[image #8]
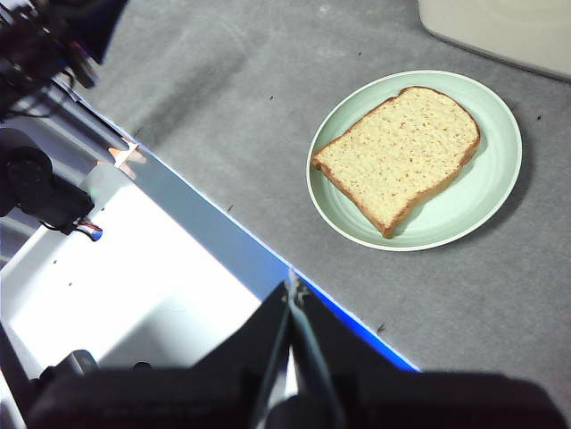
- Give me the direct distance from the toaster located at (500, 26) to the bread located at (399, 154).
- 0.143 meters
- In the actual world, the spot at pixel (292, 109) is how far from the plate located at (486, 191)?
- 0.242 meters
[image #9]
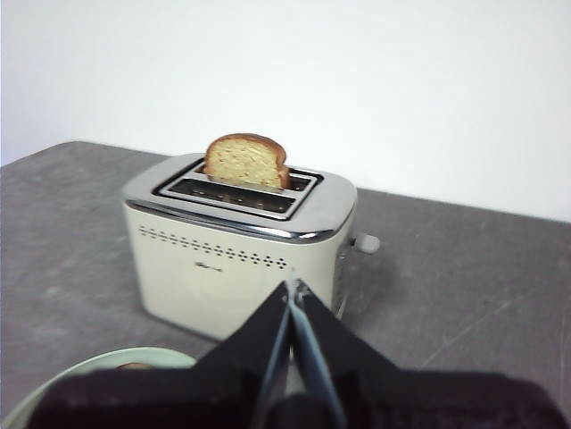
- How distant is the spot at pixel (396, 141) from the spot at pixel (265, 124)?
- 0.271 meters
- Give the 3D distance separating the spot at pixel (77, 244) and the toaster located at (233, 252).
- 0.389 meters
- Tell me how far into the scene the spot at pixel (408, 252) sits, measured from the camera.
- 0.649 meters
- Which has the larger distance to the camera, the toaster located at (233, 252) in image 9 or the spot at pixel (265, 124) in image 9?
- The spot at pixel (265, 124) in image 9
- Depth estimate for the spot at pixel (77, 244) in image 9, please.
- 0.649 meters
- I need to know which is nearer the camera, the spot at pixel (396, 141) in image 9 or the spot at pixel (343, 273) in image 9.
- The spot at pixel (343, 273) in image 9
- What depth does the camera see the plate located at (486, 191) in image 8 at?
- 0.361 meters
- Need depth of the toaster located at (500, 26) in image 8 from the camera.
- 0.366 meters
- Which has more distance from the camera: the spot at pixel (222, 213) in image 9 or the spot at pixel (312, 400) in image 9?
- The spot at pixel (222, 213) in image 9
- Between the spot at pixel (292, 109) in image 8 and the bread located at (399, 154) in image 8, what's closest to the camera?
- The bread located at (399, 154) in image 8
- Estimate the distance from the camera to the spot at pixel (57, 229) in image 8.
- 0.521 meters
